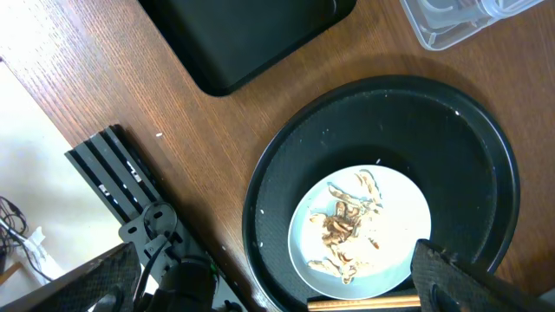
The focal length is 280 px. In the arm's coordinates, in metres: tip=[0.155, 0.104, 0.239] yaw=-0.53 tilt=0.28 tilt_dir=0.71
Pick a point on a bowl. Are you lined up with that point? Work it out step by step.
Bowl: at (405, 211)
Where the gripper would land: (258, 144)
Error right in the image ≈ 0.194 m
Error up in the image ≈ -0.089 m
Image right, in the arm's axes = (cos(yaw), sin(yaw)) = (cos(-0.53), sin(-0.53)) = (0.863, -0.506)
Image up, in the arm's axes = (-sin(yaw), cos(yaw)) = (0.506, 0.863)
Move = error right × image right + error up × image up = 0.194 × (0.863, -0.506) + (-0.089) × (0.506, 0.863) = (0.122, -0.175) m
Target = tip + move = (0.155, 0.104) + (0.122, -0.175) = (0.277, -0.071) m
Length of the move = √(0.122² + (-0.175)²) = 0.213 m
Lined up (within 0.02 m)? 0.213 ≥ 0.02, so no
